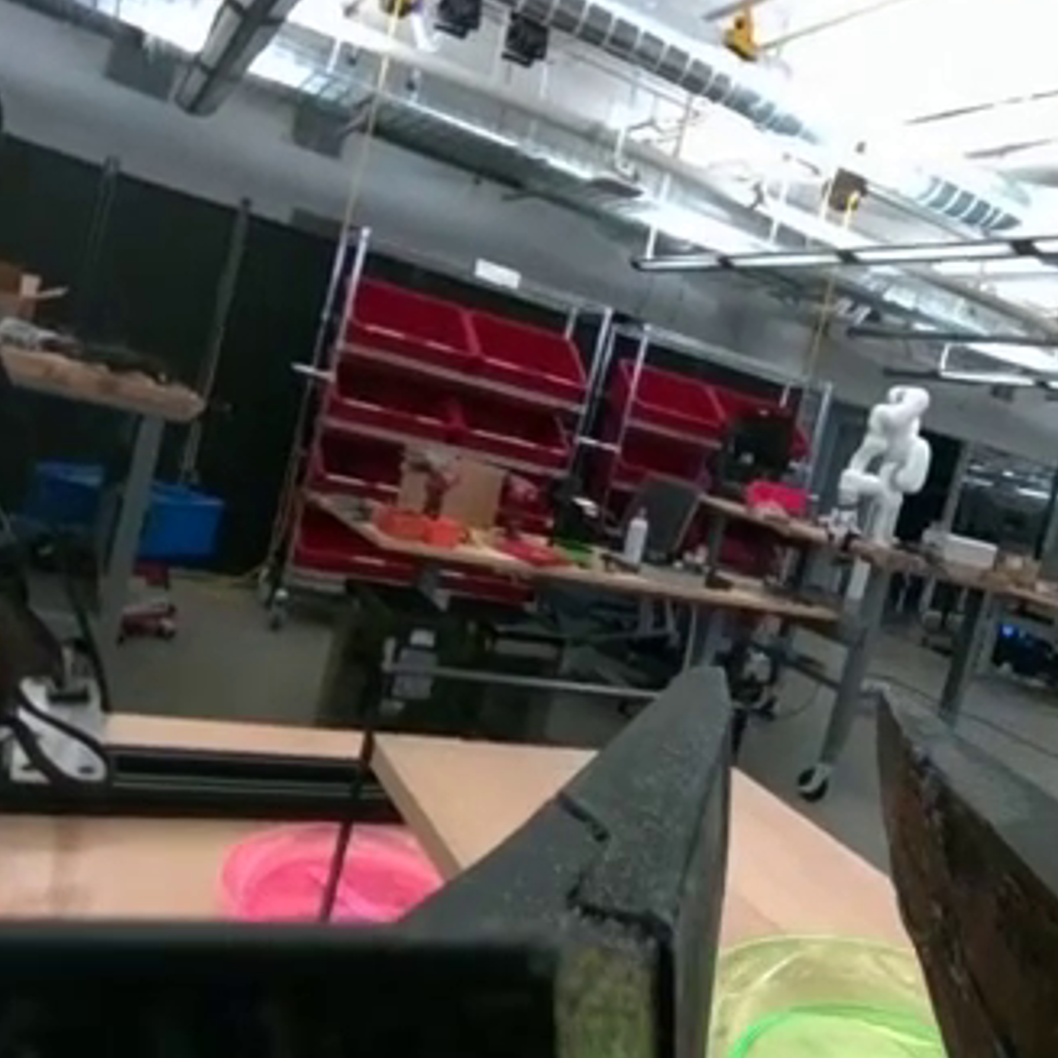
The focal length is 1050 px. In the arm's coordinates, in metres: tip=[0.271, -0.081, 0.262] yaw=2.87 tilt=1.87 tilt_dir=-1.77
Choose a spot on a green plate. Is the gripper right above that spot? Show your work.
Green plate: pixel (823, 1017)
Where the gripper would land: below the image
Gap right in the image ≈ 0.060 m
Gap up in the image ≈ 0.189 m
Image right, in the arm's axes = (cos(yaw), sin(yaw)) = (cos(2.87), sin(2.87)) = (-0.963, 0.268)
Image up, in the arm's axes = (-sin(yaw), cos(yaw)) = (-0.268, -0.963)
Move = gap right × image right + gap up × image up = 0.060 × (-0.963, 0.268) + 0.189 × (-0.268, -0.963) = (-0.108, -0.166) m
Goal = tip + move = (0.271, -0.081) + (-0.108, -0.166) = (0.163, -0.247) m
Distance to move = √((-0.108)² + (-0.166)²) = 0.198 m
Lined up (within 0.02 m)? 0.198 ≥ 0.02, so no
